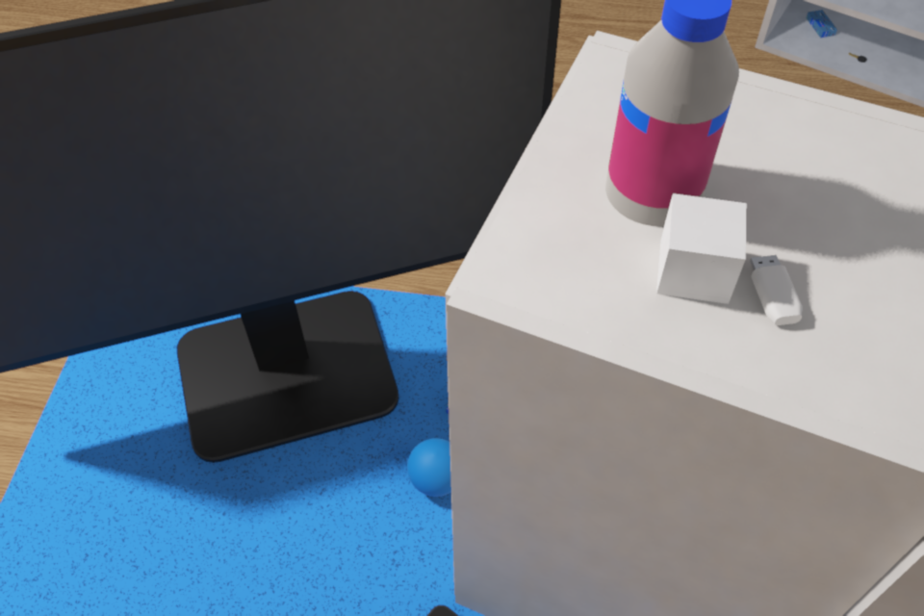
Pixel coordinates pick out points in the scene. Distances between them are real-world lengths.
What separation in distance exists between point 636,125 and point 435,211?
420mm

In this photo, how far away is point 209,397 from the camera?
995mm

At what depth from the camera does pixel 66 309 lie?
832mm

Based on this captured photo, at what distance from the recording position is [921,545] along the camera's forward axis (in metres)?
0.479

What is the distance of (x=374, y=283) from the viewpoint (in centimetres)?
191.0

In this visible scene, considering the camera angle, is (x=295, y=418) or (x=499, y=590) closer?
(x=499, y=590)

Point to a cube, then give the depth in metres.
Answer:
(702, 248), 0.465 metres

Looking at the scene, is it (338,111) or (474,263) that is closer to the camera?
(474,263)

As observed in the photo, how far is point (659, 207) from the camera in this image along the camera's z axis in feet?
1.672

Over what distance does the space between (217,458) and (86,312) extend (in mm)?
206

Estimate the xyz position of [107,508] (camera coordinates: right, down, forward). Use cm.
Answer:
(-35.2, 19.9, 93.2)

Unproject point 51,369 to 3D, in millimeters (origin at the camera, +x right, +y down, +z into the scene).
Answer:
(-784, 117, 1792)

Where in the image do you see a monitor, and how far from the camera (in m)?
[255,188], 0.786 m

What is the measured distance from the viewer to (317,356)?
102.4 centimetres

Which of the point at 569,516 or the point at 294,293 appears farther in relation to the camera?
the point at 294,293

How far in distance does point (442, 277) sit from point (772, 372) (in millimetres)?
1467

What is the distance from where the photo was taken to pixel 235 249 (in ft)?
2.746

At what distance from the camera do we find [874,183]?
0.541m

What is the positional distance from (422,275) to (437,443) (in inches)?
40.49
